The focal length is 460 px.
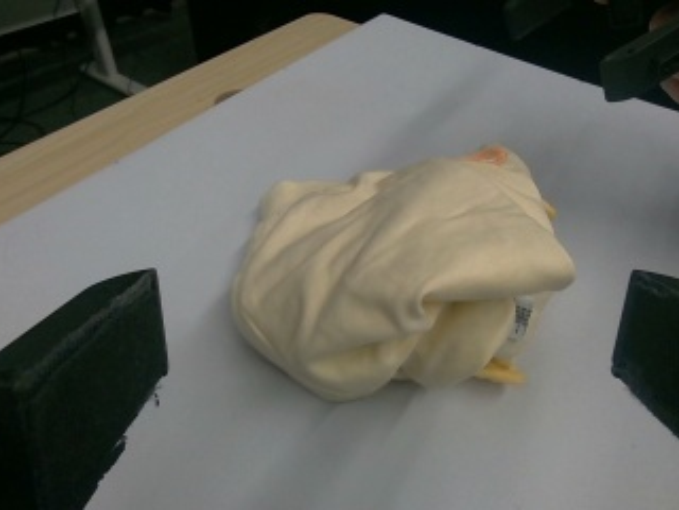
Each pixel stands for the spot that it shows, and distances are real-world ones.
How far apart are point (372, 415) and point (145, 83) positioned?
1776 millimetres

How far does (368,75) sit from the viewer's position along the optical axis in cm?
46.3

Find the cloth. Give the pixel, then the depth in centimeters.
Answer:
(397,281), 16.2 centimeters

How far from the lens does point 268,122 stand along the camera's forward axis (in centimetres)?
39.3

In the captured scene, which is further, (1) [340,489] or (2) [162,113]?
(2) [162,113]

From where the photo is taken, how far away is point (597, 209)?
1.136 feet

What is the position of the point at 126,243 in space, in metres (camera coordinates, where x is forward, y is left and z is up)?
(0.288, 0.133, 0.007)

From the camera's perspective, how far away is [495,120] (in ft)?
1.386

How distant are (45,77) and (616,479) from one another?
6.784 ft

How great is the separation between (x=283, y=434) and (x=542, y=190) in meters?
0.270

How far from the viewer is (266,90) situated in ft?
1.400

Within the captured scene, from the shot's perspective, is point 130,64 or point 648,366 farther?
point 130,64

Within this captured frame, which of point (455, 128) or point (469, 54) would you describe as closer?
point (455, 128)

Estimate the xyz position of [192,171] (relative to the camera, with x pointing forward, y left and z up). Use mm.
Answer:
(341, 109, 62)

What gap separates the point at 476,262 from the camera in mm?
158

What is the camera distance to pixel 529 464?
214mm

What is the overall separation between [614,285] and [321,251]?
0.210 m

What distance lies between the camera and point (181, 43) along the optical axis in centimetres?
192.1
